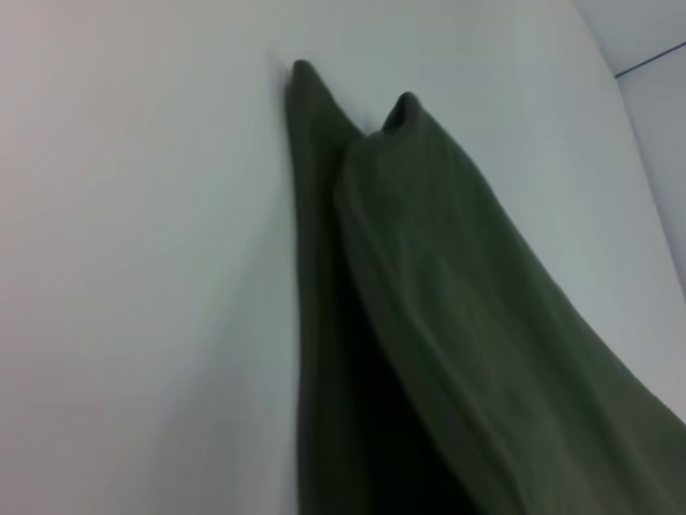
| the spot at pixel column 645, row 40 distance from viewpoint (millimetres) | 1164 |
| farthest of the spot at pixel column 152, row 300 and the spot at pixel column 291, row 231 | spot at pixel column 291, row 231 |
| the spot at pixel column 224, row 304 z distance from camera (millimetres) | 200 |
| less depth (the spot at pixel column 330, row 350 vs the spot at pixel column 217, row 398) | spot at pixel column 217, row 398 |
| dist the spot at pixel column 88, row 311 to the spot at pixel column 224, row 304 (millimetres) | 45 |
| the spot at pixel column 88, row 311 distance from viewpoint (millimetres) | 161 |
